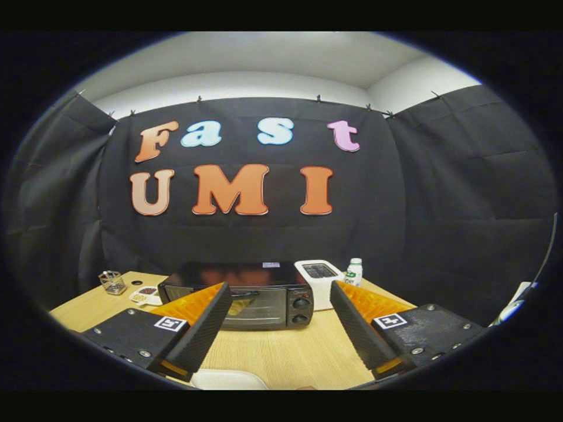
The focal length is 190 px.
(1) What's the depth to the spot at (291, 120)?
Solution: 974 mm
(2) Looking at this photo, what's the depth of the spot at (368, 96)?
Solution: 1600 mm
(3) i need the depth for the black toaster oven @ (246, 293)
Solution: 407 mm
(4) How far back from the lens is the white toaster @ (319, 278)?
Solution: 529 mm
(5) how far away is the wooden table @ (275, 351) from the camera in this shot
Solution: 319 mm
